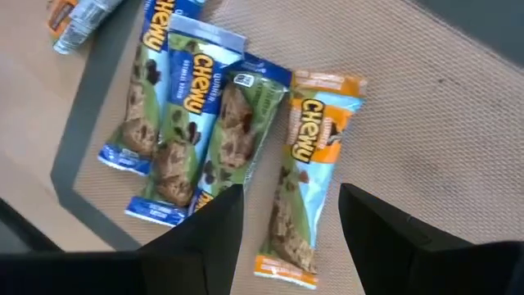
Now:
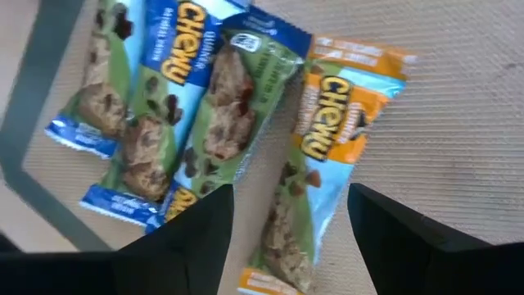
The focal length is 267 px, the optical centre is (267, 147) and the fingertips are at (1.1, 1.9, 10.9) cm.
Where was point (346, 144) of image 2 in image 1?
[325, 149]
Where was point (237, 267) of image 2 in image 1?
[251, 254]
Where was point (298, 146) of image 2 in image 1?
[289, 153]
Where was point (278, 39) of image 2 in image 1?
[267, 76]
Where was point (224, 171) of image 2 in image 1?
[236, 177]
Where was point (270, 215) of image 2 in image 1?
[274, 209]
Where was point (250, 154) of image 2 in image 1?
[254, 162]
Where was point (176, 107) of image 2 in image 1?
[195, 131]
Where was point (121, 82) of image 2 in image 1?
[153, 115]
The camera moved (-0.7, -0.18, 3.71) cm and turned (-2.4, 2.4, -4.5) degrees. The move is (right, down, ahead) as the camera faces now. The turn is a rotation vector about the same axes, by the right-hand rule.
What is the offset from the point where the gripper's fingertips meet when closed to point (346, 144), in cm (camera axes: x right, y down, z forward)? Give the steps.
Same point in image 1: (325, 149)
Lens distortion: small
Without the rotation = (325, 149) rotated by (2.4, -2.4, 4.5) degrees = (314, 142)
Parallax in x = 314 - 346 = -32 px
Pixels from centre = 314 - 267 = 47 px
Depth = (focal length · move right - pixels from centre · move ahead) / parallax = (267 · (-0.7) - 47 · 3.71) / (-32) = (-186.9 - 174.37) / (-32) = -361.27 / (-32) = 11.3 cm
Right of the camera = (x - centre x) · depth / focal length = (346 - 267) · 11.3 / 267 = 3.3 cm
Down from the camera = (y - centre y) · depth / focal length = (144 - 147) · 11.3 / 267 = -0.1 cm
From the fingertips = (right, down, depth) - fingertips = (3.3, -0.1, 11.3) - (1.1, 1.9, 10.9) = (2.2, -2.0, 0.4) cm
Would closing now pinch that exact spot? maybe
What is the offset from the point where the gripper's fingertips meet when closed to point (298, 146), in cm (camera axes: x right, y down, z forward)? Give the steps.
Same point in image 1: (289, 153)
Lens distortion: small
Without the rotation = (289, 153) rotated by (2.4, -2.4, 4.5) degrees = (278, 143)
Parallax in x = 278 - 298 = -20 px
Pixels from centre = 278 - 267 = 11 px
Depth = (focal length · move right - pixels from centre · move ahead) / parallax = (267 · (-0.7) - 11 · 3.71) / (-20) = (-186.9 - 40.81) / (-20) = -227.71 / (-20) = 11.4 cm
Right of the camera = (x - centre x) · depth / focal length = (298 - 267) · 11.4 / 267 = 1.3 cm
Down from the camera = (y - centre y) · depth / focal length = (146 - 147) · 11.4 / 267 = 0.0 cm
From the fingertips = (right, down, depth) - fingertips = (1.3, 0.0, 11.4) - (1.1, 1.9, 10.9) = (0.2, -1.9, 0.5) cm
Would closing now pinch that exact spot? maybe
